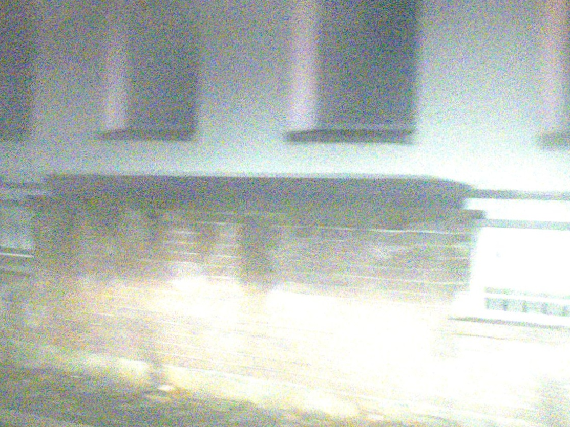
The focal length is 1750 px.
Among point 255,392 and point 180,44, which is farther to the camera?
point 180,44

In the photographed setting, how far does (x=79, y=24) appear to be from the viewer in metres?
14.1

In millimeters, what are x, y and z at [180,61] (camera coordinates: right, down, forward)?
(-783, -1133, 13170)

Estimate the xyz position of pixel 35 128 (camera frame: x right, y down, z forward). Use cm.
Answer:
(-212, -72, 1491)

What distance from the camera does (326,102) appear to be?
11948mm

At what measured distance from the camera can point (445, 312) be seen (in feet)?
29.6

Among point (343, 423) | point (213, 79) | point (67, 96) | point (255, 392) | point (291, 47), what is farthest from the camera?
point (67, 96)

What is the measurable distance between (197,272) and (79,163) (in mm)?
3704

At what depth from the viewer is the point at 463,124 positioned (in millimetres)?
10685

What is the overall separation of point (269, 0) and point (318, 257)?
2.97m

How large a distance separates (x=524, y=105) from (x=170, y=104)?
13.2 feet

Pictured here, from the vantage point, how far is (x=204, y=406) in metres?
10.5

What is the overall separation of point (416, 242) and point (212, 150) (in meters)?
3.73

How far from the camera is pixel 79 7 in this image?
14.1 metres

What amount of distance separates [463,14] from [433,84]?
524 millimetres

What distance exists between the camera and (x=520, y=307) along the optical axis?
10290 mm

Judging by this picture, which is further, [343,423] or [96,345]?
[96,345]

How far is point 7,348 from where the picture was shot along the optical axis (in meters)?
12.5

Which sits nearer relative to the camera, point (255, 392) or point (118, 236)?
point (255, 392)

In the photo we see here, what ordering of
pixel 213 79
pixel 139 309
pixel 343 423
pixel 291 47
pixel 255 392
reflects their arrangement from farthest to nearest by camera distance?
pixel 213 79 → pixel 291 47 → pixel 139 309 → pixel 255 392 → pixel 343 423

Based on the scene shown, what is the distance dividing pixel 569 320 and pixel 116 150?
16.0 feet

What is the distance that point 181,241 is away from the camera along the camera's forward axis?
10931 mm

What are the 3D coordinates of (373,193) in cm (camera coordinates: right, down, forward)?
(57, -13, 1134)
